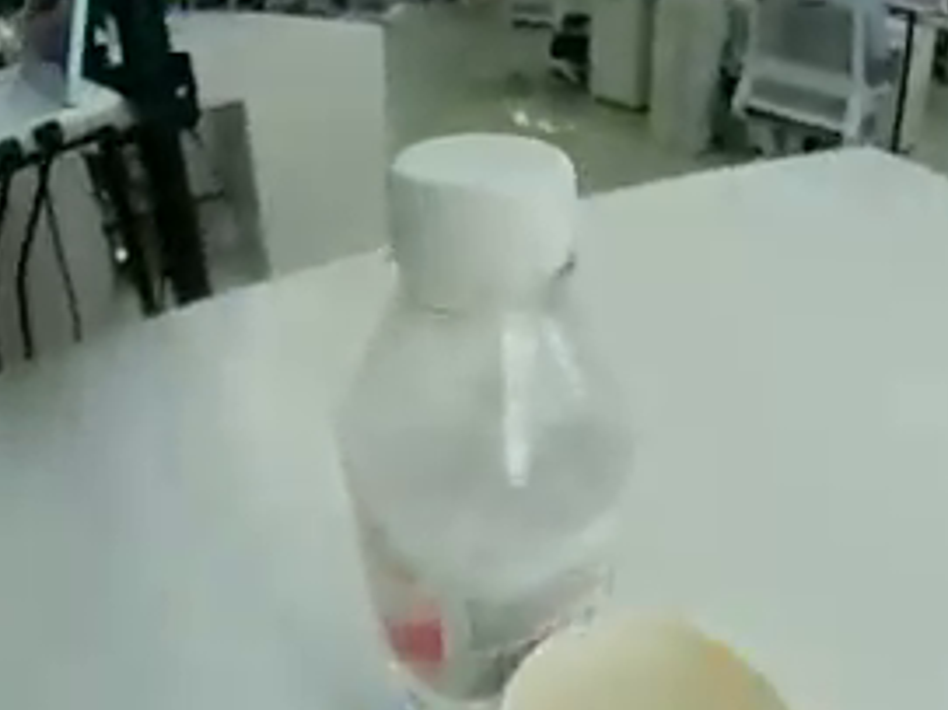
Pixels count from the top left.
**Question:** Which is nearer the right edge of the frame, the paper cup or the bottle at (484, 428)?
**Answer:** the paper cup

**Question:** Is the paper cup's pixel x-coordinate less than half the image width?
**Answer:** no

